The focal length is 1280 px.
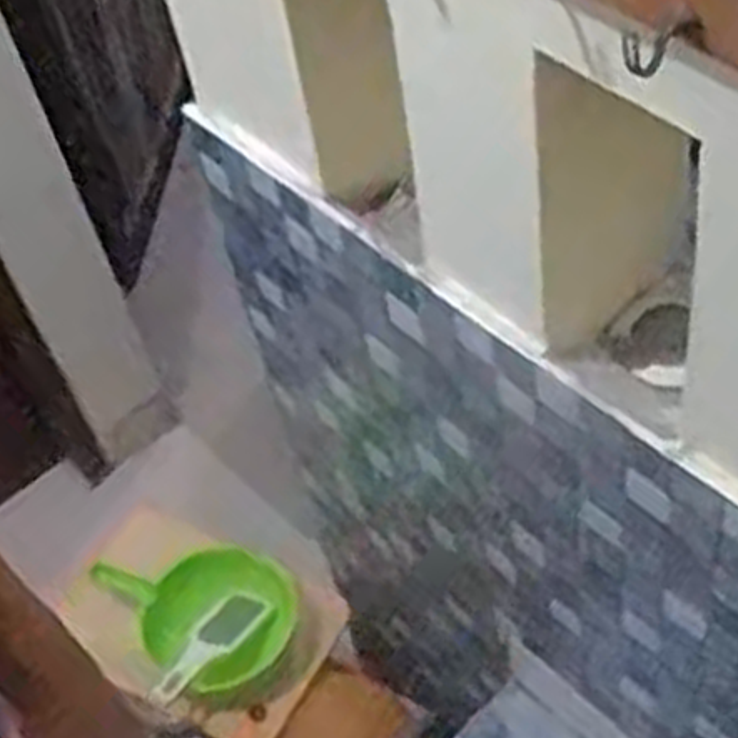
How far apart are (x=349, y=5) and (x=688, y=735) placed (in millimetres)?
704

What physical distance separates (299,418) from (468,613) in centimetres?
27.8

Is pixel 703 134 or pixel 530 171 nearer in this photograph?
pixel 703 134

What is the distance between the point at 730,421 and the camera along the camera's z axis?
83.2 centimetres

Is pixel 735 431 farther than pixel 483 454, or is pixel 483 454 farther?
pixel 483 454

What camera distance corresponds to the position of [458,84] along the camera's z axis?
766 millimetres

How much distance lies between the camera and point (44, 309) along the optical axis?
2139 mm

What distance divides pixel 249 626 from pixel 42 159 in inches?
32.29

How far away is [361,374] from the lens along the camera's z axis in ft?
3.89

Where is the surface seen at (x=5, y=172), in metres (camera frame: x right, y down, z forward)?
(-0.545, -0.297, 1.971)

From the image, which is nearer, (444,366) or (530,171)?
(530,171)

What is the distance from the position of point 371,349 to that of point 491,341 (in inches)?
8.25

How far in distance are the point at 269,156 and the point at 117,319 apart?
1.20 meters

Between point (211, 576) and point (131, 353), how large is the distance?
2.220 ft

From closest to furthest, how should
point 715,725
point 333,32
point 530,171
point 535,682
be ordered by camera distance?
point 530,171
point 333,32
point 715,725
point 535,682

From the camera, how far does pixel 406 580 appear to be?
1478 millimetres

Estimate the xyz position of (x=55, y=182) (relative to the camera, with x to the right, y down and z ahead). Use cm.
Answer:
(-48.3, -28.9, 201.9)

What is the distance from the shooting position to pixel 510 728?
1.40 m

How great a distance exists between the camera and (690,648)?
1.00 meters

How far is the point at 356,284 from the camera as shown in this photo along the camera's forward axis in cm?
105.1

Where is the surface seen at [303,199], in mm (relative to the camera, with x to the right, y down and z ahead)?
(-53, -138, 1041)

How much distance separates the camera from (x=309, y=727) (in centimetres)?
173.2

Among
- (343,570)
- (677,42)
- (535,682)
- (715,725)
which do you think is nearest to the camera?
(677,42)
